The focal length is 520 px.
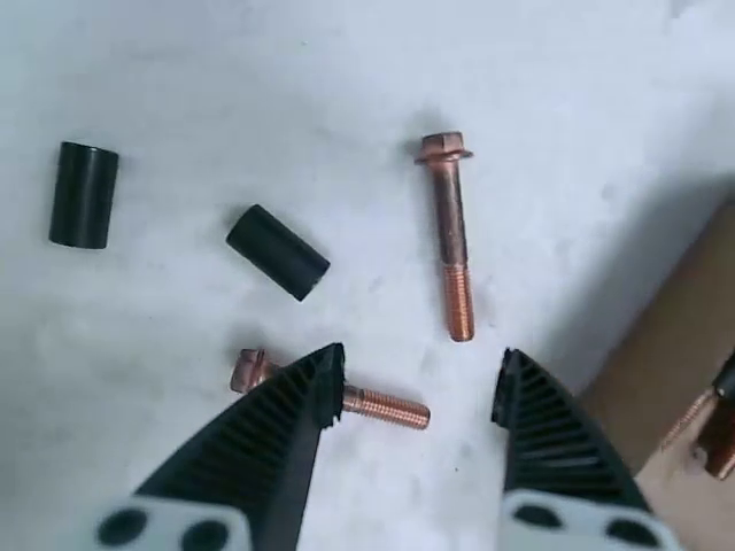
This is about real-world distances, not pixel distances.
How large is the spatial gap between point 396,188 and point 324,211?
0.027 m

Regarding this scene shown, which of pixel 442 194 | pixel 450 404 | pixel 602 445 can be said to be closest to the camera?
pixel 602 445

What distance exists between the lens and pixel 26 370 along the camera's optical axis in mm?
184

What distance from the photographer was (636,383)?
0.165 meters

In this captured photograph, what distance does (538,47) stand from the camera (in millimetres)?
180

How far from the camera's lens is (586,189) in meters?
0.186

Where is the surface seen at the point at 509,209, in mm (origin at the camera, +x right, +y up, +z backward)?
(47, 24, -185)

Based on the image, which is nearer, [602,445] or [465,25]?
[602,445]

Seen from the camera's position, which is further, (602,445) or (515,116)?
(515,116)

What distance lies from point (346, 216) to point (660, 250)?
115 mm

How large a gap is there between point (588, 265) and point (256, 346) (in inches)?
4.87

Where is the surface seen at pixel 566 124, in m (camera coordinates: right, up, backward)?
(0.066, 0.053, -0.183)

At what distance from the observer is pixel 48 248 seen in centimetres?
17.9

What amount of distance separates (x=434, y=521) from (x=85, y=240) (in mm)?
161

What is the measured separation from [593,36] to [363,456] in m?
0.171

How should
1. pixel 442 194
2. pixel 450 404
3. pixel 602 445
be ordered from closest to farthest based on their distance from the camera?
pixel 602 445
pixel 442 194
pixel 450 404

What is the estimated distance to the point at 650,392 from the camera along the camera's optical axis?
159mm

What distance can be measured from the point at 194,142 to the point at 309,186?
0.136 feet

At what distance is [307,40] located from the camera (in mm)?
176

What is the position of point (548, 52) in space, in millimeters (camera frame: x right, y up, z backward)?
(59, 78, -180)

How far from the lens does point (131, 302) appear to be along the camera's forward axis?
183mm

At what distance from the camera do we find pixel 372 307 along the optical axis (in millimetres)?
187

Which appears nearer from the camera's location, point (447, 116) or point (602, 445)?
point (602, 445)
